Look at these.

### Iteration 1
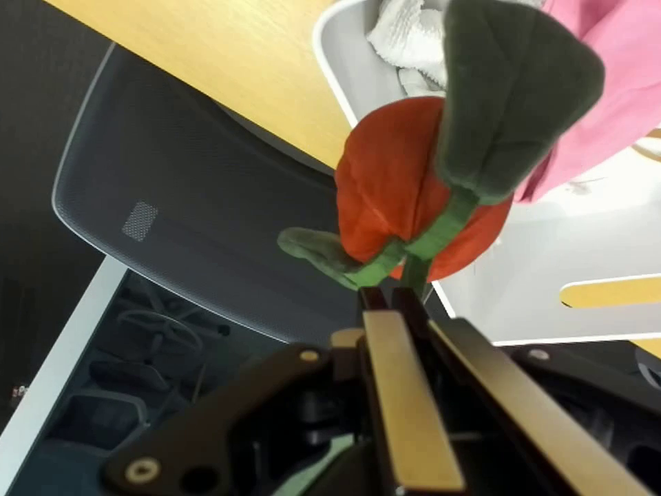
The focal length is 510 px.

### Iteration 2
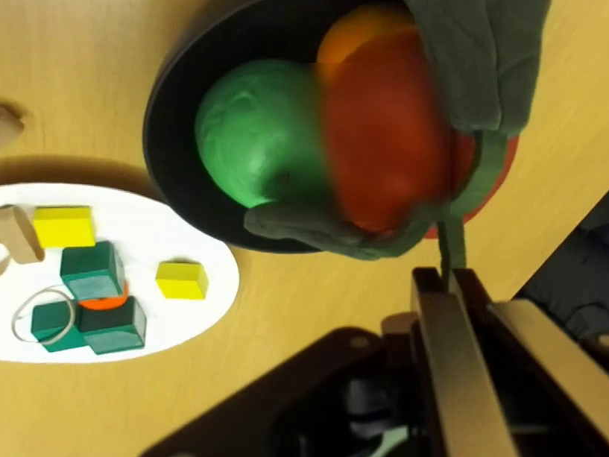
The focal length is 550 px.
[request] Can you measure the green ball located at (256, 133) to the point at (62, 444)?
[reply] about 52.2 cm
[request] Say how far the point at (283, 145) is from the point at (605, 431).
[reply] about 20.3 cm
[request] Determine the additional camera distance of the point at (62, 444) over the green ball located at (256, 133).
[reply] about 36.4 cm
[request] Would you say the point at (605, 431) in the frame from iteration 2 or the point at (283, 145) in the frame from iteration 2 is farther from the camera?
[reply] the point at (283, 145) in the frame from iteration 2
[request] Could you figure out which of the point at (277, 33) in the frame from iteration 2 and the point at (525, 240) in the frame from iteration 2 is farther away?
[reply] the point at (525, 240) in the frame from iteration 2
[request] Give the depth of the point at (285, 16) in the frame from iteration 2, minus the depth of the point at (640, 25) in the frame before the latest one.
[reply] -8.0 cm
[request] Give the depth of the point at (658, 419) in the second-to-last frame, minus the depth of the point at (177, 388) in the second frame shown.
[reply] -46.7 cm
